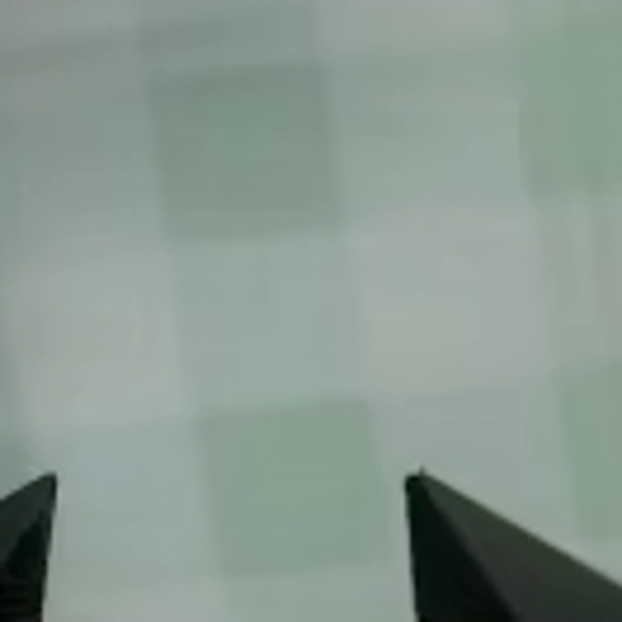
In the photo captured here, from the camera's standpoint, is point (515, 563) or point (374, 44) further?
point (374, 44)

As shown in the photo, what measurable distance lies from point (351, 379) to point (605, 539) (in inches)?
2.65

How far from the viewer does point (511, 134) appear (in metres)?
0.246

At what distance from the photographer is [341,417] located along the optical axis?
0.250 meters

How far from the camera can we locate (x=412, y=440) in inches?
9.86

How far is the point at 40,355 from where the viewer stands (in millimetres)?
251

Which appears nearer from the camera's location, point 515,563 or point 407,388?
point 515,563

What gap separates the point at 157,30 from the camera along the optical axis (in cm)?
24.6

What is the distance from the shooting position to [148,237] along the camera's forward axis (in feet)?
0.817

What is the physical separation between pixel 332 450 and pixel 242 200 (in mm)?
61

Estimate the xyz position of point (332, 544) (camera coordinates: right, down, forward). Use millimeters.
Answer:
(5, 54, 253)

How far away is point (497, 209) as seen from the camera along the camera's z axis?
0.810ft

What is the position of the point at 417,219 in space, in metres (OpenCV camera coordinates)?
(0.024, -0.021, 0.247)

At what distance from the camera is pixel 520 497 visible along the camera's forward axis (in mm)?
251

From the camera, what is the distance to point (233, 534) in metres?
0.253

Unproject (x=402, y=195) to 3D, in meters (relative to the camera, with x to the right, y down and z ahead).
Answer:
(0.021, -0.026, 0.247)

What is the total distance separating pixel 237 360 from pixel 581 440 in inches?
3.13

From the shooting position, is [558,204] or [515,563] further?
[558,204]

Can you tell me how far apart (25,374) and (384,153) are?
0.322ft

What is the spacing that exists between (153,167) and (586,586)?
0.465ft
